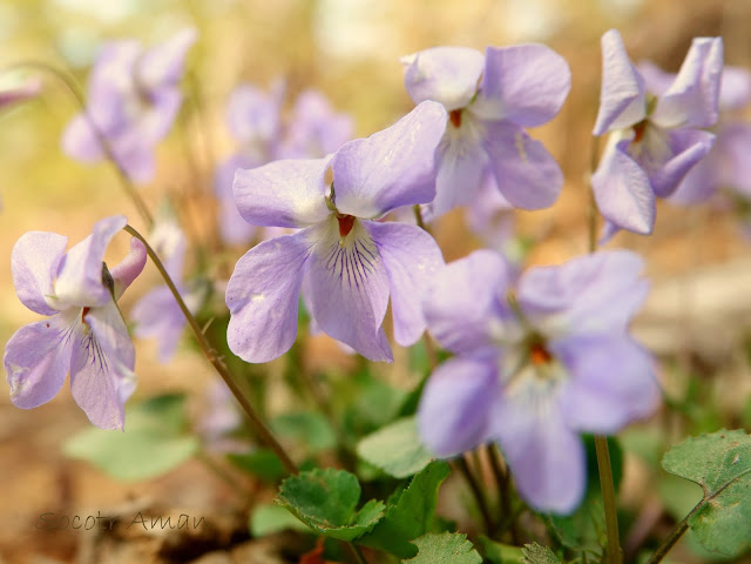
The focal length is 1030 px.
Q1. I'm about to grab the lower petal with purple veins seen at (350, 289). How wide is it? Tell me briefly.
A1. I'd estimate 7 millimetres.

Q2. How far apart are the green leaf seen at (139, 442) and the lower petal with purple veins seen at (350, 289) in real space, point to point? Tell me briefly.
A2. Somewhere around 57 millimetres.

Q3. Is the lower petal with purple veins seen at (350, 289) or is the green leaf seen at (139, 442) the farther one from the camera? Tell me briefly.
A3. The green leaf, it's more distant.

